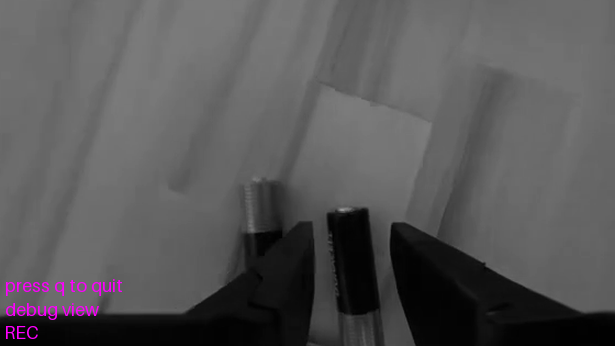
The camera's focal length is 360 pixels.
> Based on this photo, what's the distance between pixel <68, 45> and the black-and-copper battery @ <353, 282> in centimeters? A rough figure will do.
The distance of pixel <68, 45> from the black-and-copper battery @ <353, 282> is about 13 centimeters.
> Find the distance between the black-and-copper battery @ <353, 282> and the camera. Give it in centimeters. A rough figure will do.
In camera coordinates, the black-and-copper battery @ <353, 282> has a depth of 11 centimeters.
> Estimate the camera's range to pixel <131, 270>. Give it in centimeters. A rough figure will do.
The distance between the lens and pixel <131, 270> is 12 centimeters.
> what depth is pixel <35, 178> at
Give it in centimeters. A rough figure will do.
The distance from the camera to pixel <35, 178> comes out to 13 centimeters.
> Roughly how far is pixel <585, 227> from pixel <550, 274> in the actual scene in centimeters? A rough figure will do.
Pixel <585, 227> and pixel <550, 274> are 2 centimeters apart.
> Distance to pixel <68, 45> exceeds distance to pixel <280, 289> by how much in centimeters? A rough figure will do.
Depth-wise, pixel <68, 45> exceeds pixel <280, 289> by 6 centimeters.
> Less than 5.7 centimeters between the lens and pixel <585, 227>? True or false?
false
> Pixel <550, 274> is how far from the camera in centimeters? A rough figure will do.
Seen from the camera, pixel <550, 274> lies at a depth of 12 centimeters.
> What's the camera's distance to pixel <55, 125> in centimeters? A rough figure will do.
The distance between the lens and pixel <55, 125> is 13 centimeters.
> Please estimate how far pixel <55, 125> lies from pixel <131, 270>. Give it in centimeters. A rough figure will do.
Measured in 3D, the distance from pixel <55, 125> to pixel <131, 270> is 6 centimeters.
